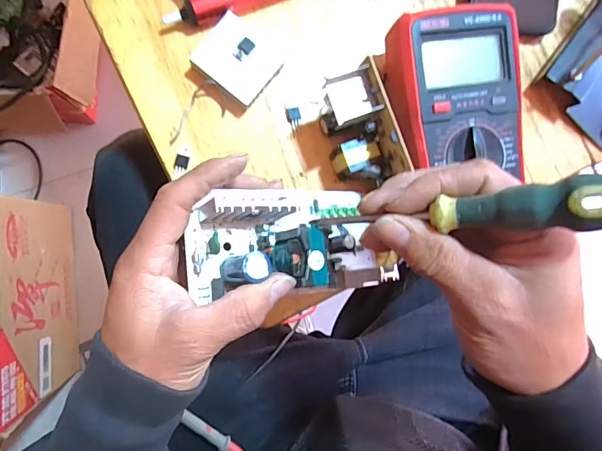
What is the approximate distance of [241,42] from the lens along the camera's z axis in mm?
310

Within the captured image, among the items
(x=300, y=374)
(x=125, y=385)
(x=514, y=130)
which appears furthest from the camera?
(x=300, y=374)

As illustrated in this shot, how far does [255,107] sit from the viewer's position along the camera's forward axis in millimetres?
328

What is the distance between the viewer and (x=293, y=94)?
0.329 m

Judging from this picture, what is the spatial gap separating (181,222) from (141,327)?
0.060 m

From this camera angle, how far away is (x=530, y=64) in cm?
36.3

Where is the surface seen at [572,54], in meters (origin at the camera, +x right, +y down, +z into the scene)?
(0.217, -0.137, 0.340)

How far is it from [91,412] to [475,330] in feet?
0.670

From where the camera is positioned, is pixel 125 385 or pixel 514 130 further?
pixel 514 130

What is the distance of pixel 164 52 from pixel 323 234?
0.626ft

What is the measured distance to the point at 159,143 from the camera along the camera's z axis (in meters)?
0.318

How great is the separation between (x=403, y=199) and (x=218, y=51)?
185 mm

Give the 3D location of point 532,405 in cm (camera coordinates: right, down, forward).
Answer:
(11.9, 9.2, 21.8)

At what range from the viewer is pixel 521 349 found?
203 mm

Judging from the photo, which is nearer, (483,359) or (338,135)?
(483,359)

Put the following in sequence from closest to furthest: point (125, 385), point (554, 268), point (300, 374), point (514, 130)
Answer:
point (554, 268) → point (125, 385) → point (514, 130) → point (300, 374)

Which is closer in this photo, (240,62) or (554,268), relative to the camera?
(554,268)

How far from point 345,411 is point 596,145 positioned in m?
0.322

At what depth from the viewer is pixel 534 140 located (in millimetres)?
364

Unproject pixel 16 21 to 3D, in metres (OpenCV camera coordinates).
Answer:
(-0.483, -0.345, 0.719)

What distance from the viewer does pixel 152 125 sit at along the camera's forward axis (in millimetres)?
316

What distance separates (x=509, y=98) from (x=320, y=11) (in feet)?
0.525

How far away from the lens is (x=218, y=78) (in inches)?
12.18
